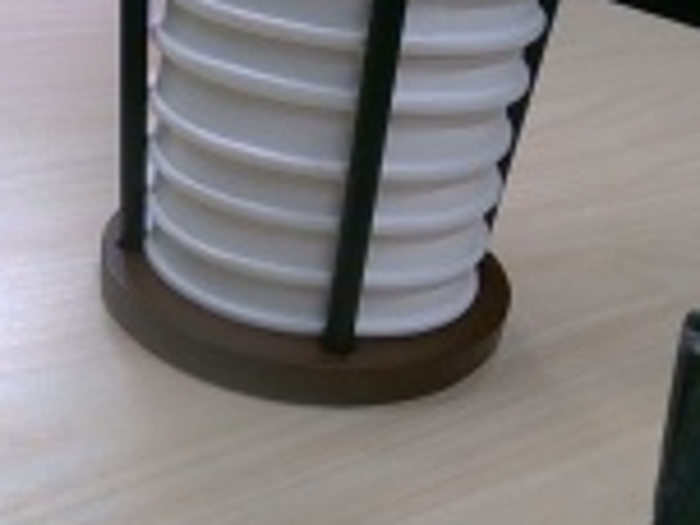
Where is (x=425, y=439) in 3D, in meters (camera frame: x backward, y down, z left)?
(-0.224, 0.039, -0.016)

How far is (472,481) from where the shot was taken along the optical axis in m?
0.21

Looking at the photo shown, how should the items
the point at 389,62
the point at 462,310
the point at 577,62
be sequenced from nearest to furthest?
the point at 389,62, the point at 462,310, the point at 577,62

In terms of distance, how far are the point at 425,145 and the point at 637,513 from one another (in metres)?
0.09

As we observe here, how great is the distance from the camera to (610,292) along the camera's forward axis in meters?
0.30

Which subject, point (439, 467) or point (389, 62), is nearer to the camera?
point (389, 62)

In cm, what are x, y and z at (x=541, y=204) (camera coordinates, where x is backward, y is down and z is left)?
(-35.6, -1.9, -6.3)

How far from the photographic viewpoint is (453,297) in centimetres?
24.4

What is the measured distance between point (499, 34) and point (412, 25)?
0.069ft

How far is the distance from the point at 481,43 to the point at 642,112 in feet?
0.94

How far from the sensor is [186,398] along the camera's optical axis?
0.22 metres

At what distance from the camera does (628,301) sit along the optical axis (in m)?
0.30

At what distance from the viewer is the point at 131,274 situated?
244 mm

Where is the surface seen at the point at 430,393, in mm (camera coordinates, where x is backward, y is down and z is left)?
(-241, 31, -18)

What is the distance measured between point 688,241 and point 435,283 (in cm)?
14.5

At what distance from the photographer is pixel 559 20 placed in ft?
2.01

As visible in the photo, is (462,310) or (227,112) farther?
(462,310)

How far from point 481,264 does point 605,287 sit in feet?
0.17

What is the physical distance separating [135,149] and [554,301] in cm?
12.8

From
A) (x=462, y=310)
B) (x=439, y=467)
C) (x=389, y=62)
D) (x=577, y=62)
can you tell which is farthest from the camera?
(x=577, y=62)

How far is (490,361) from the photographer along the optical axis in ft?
0.85

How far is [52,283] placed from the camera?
0.26 m

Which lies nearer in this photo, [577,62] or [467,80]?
[467,80]
